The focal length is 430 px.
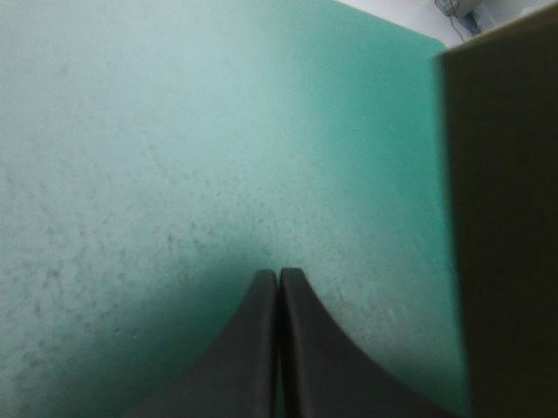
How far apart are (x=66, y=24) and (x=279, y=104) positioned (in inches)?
7.42

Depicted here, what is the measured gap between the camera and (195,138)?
0.34m

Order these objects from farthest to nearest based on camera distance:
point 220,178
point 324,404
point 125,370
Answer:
point 220,178
point 125,370
point 324,404

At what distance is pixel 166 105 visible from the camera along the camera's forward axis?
345 millimetres

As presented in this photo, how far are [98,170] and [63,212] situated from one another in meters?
0.04

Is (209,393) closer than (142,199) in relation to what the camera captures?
Yes

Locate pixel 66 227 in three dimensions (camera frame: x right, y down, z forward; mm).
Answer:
(-121, 23, 252)

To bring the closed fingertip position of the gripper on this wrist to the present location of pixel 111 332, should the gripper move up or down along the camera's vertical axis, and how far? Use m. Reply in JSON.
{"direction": "down", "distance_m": 0.047}

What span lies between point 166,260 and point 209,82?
178 millimetres

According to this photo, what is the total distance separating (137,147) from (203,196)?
0.06 meters

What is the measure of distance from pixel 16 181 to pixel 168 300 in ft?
0.36

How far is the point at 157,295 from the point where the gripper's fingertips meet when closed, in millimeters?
163

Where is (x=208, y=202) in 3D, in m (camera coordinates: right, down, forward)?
(-0.049, 0.011, 0.320)

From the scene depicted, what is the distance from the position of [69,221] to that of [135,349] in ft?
0.27

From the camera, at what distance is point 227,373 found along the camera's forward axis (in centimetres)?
7.0

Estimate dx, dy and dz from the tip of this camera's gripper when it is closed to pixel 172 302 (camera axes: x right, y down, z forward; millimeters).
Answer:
(-65, 39, 144)

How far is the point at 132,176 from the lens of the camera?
0.30 meters

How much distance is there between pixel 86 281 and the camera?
0.24 m

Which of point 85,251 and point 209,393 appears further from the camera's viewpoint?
point 85,251

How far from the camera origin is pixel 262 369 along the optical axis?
0.235ft

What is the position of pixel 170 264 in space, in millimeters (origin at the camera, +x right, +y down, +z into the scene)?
(-67, 49, 277)

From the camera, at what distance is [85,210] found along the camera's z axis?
0.868 ft

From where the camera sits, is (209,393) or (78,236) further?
(78,236)

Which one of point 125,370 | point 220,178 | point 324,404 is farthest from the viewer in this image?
point 220,178

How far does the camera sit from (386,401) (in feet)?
0.20

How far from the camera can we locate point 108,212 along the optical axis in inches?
10.74

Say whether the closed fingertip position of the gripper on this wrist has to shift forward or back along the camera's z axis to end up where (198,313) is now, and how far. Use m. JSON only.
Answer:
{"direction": "forward", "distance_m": 0.149}
